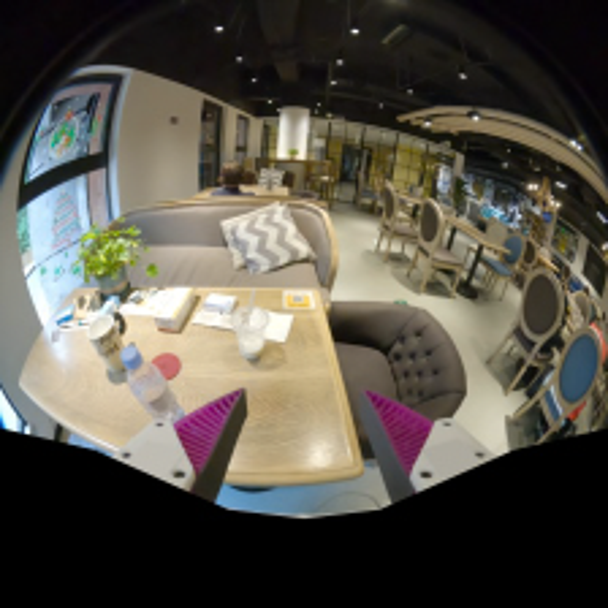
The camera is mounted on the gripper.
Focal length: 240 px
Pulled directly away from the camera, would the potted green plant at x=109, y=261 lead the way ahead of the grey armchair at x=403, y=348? No
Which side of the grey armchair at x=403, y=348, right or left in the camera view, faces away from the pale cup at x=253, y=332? Right
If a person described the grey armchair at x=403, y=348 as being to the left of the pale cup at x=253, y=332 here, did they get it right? No
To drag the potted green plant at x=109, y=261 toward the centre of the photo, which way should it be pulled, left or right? Right
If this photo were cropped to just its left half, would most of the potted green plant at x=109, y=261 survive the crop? Yes
